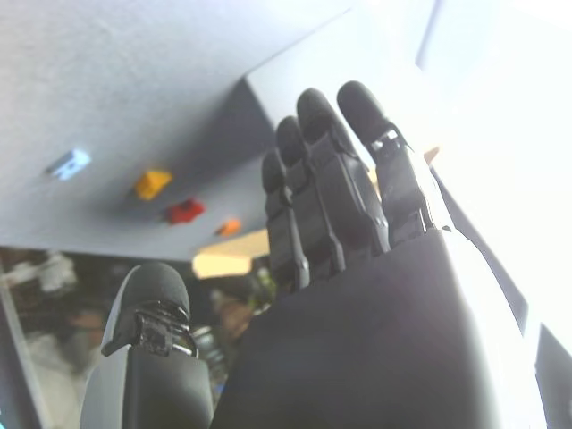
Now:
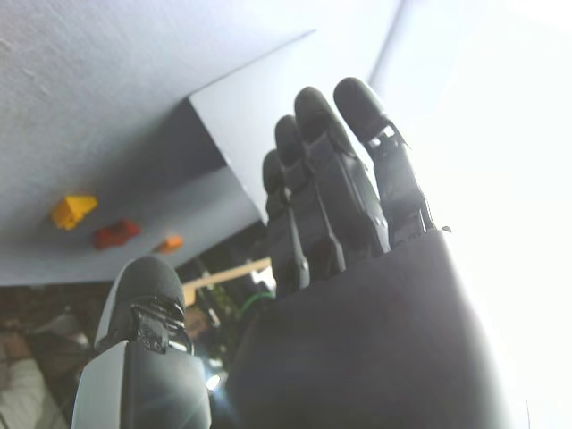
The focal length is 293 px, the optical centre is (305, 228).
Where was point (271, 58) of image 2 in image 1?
[317, 35]
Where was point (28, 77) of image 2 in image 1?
[122, 59]
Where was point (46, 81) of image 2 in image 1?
[136, 63]
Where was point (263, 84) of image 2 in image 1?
[309, 59]
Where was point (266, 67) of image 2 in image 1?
[313, 44]
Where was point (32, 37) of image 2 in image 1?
[127, 24]
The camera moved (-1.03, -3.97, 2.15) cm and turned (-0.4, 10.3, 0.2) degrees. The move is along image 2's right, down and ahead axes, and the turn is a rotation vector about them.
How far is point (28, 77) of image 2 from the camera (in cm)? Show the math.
Match in image 1: (122, 59)
Lens distortion: too large to triangulate
Depth by eye: about 17.5 cm
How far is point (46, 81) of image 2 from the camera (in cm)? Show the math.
Match in image 1: (136, 63)
Lens distortion: too large to triangulate
Depth by eye: about 18.4 cm
